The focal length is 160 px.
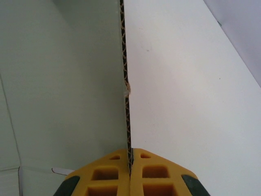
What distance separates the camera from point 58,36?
0.519 ft

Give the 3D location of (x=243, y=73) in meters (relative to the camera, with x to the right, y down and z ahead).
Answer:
(0.259, -0.056, 0.365)

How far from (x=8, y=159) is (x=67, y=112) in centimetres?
5.9

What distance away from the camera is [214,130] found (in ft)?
0.905

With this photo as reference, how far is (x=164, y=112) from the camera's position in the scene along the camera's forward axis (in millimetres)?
234

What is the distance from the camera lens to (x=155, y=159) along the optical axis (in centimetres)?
7.7

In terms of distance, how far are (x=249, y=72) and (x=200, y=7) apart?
0.196m

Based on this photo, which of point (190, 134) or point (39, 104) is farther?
point (190, 134)

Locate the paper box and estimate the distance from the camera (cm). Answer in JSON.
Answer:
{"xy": [61, 81], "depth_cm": 15.2}

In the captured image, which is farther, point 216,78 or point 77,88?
point 216,78

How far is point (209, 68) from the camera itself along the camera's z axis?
0.309 metres

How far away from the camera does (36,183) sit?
13.5 centimetres

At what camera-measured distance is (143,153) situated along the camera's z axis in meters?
0.085

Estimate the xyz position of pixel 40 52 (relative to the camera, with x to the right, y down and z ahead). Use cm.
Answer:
(-8.7, -4.4, 15.2)

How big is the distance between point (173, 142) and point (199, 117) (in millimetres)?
70

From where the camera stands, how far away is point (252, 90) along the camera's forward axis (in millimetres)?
367

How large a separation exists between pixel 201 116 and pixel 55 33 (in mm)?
244

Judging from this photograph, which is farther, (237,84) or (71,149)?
(237,84)
